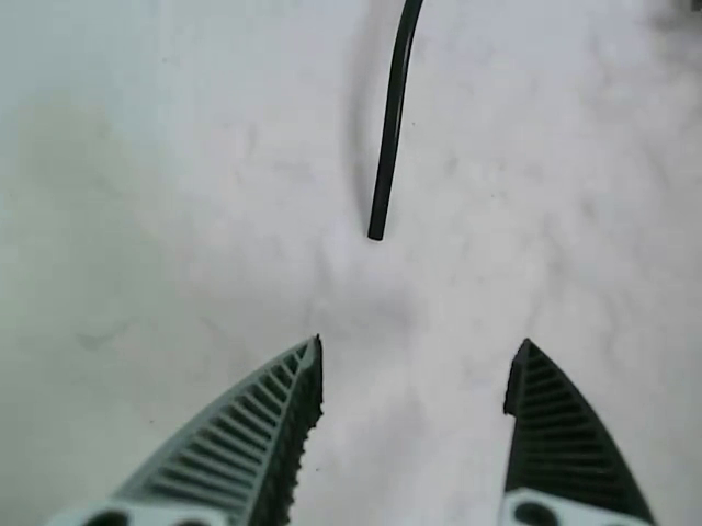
### How far does the spot at (465, 261) lie from the point of view of this shot?
0.159 meters

### depth of the spot at (580, 113)
0.161 meters

### Work out how far the spot at (578, 367) is from the camera's viewpoint.
0.152 meters

### Depth reading at the spot at (472, 326)?
0.157 meters

### From the camera, how far is the spot at (548, 111)?
0.162 meters

### Say the depth of the spot at (484, 483).
0.151 meters

### Give me the depth of the spot at (512, 202).
0.160 meters

